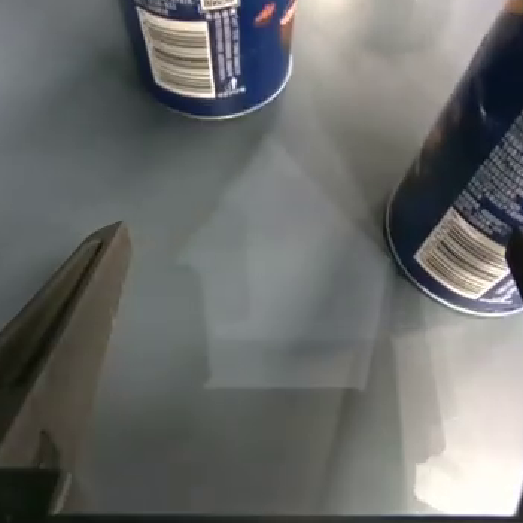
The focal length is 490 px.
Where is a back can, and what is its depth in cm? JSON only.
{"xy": [203, 48], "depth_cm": 16.1}
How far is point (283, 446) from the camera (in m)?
0.142
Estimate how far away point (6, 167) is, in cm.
17.7
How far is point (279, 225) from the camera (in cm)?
17.4
